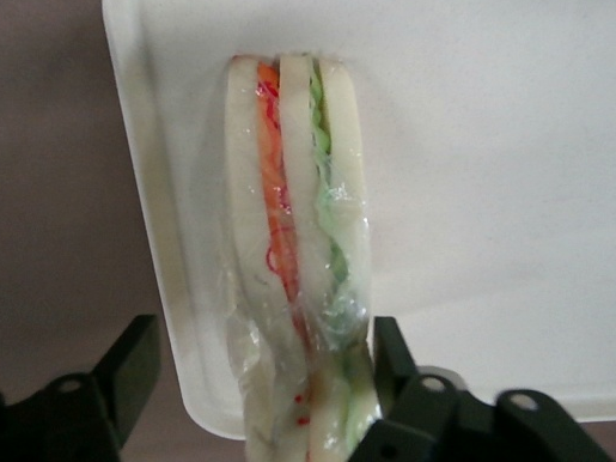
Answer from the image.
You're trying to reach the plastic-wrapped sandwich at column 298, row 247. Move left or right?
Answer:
Right
